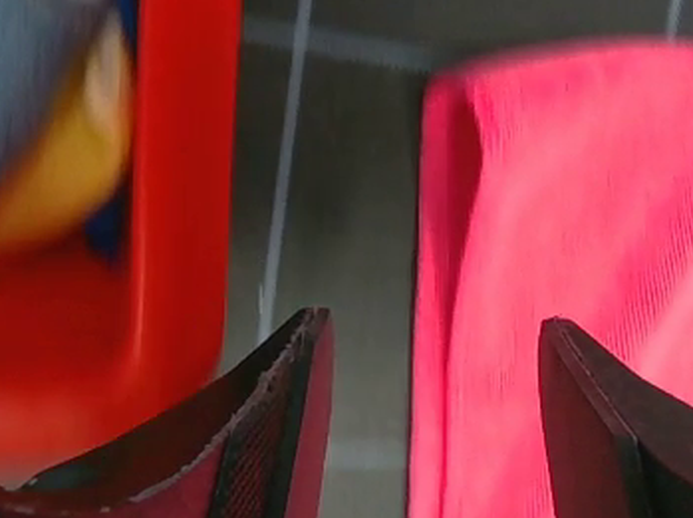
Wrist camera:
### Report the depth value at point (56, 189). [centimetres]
It's about 15.5 centimetres away.

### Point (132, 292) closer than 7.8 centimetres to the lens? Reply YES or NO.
NO

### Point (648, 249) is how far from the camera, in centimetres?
22.4 centimetres or so.

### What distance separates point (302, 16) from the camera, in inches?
7.7 inches from the camera.

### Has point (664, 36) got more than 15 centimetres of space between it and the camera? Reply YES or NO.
YES

